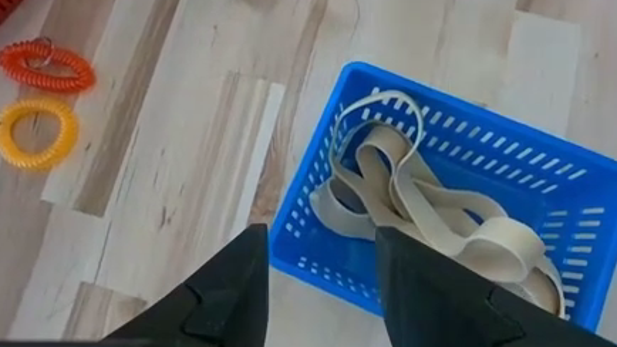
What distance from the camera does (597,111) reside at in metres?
0.298

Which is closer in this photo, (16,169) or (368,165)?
(368,165)

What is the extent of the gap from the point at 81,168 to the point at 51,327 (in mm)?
99

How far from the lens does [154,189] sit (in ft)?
0.931

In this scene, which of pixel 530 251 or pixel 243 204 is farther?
pixel 243 204

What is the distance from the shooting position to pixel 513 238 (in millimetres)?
207

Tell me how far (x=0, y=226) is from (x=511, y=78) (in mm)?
339

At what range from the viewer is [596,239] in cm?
23.5

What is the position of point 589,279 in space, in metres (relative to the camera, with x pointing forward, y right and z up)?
(0.227, 0.133, -0.050)

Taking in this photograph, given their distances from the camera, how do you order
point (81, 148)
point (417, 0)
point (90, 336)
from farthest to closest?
point (417, 0), point (81, 148), point (90, 336)

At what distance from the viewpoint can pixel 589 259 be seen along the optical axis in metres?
0.233

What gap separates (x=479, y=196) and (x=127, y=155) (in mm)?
216

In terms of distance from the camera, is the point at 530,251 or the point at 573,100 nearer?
the point at 530,251

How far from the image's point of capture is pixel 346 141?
0.854ft

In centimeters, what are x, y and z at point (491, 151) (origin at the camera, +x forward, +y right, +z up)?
(26.0, 10.0, 1.2)

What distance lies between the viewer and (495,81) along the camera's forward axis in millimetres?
301

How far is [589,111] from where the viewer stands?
11.74 inches

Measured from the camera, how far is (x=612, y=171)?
232 millimetres

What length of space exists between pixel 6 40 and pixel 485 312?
351mm

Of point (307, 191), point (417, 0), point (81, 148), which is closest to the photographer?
point (307, 191)

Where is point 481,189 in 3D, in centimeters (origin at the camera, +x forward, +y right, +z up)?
(28.3, 10.3, -1.0)

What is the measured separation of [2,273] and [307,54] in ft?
0.781

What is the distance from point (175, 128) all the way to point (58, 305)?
0.129 meters
